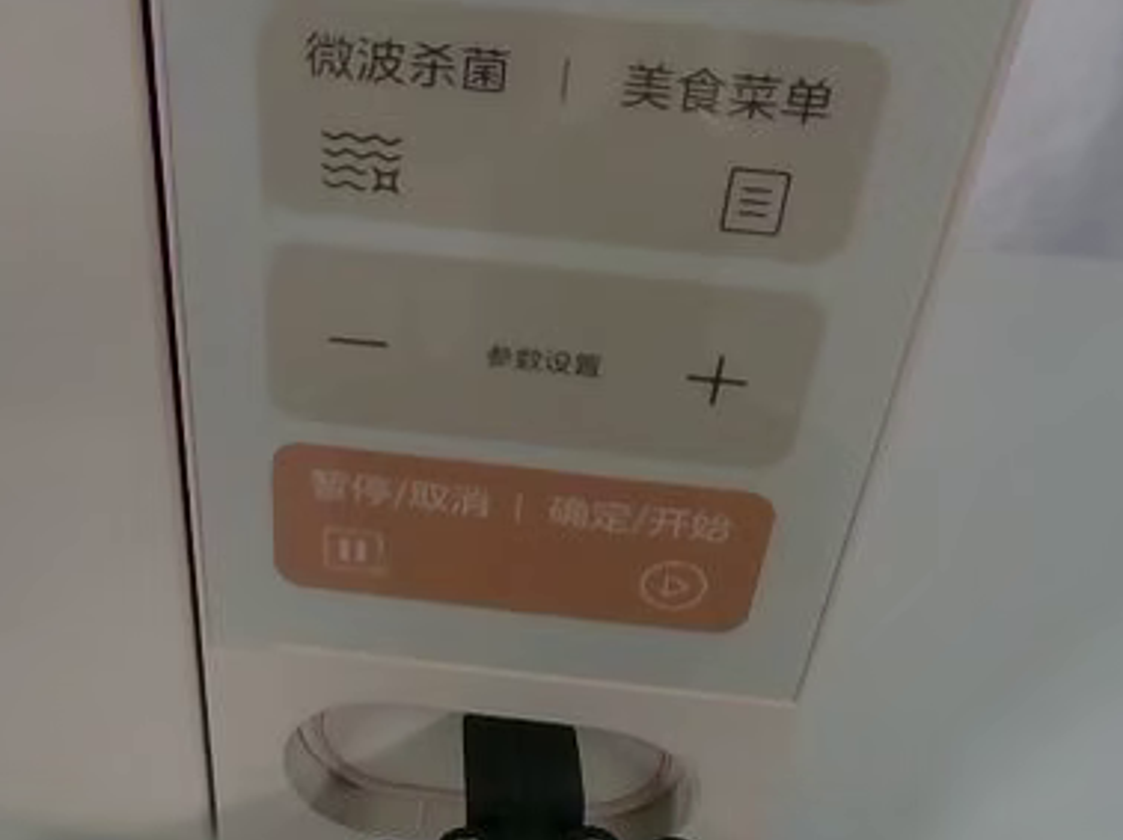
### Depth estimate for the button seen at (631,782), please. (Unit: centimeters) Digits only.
17.0

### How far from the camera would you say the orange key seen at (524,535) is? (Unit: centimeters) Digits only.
13.8

